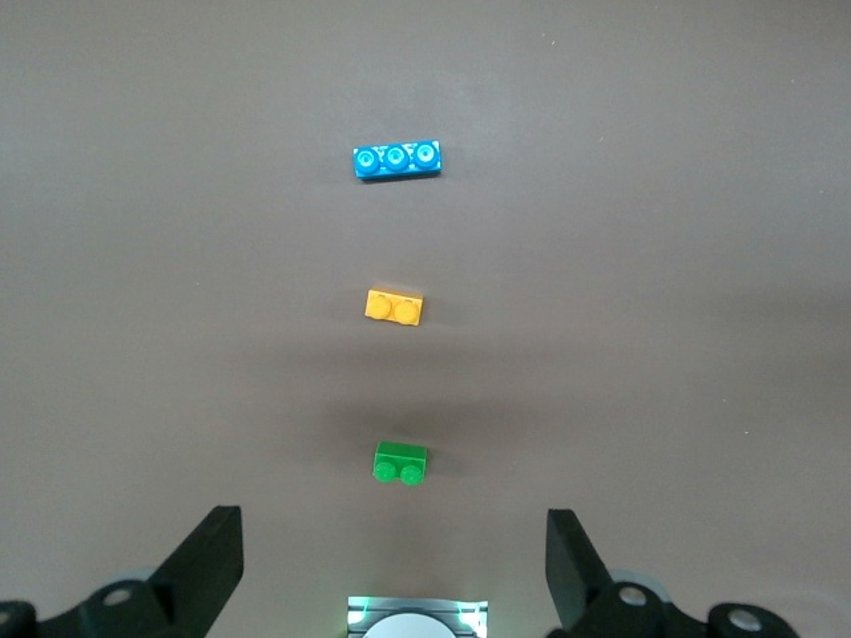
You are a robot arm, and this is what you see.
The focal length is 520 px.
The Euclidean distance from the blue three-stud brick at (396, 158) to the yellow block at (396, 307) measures 0.164 m.
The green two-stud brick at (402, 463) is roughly 0.063 m across.
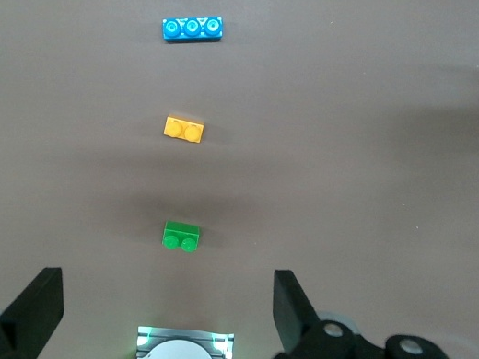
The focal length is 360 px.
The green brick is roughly 0.044 m across.
